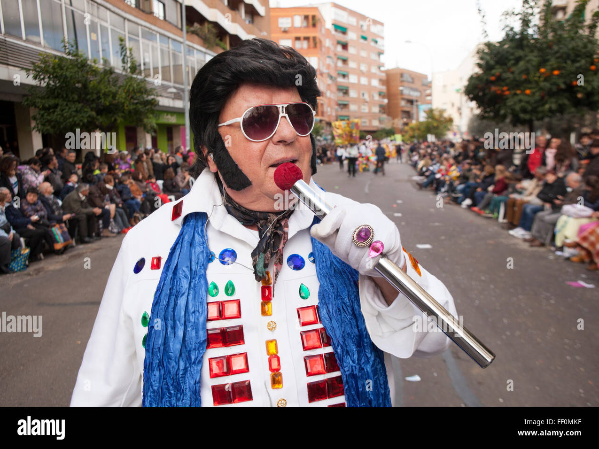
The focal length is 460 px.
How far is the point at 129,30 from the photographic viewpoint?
64.8 feet

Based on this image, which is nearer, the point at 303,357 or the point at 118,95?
the point at 303,357

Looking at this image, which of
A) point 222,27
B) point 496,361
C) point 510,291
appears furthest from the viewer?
point 222,27

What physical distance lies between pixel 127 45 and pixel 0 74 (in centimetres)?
866

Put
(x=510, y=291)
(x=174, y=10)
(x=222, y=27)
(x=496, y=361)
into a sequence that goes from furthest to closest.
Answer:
(x=222, y=27) → (x=174, y=10) → (x=510, y=291) → (x=496, y=361)

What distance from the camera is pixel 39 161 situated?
9.43 meters

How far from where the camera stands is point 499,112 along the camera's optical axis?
13.2 meters

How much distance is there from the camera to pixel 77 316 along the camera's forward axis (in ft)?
17.6

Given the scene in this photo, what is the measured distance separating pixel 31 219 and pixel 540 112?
1184cm

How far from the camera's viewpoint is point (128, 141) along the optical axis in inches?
896

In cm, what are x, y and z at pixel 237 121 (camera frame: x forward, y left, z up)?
(166, 23, 37)

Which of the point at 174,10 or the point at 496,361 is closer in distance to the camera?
the point at 496,361

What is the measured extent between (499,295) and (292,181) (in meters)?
5.11

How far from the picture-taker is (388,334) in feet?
5.00

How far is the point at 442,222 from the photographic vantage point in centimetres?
1104

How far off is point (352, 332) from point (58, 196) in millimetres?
9651

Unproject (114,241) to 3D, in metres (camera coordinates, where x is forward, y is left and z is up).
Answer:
(9.60, 3.88, -0.36)

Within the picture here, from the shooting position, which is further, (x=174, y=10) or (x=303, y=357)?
(x=174, y=10)

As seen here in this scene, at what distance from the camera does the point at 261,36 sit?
1518 inches

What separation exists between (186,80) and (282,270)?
78.9 ft

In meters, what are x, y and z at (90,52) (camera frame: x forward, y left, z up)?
(16.37, 7.48, 6.17)

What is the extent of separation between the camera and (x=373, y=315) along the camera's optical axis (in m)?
1.52

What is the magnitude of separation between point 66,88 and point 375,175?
17030 mm
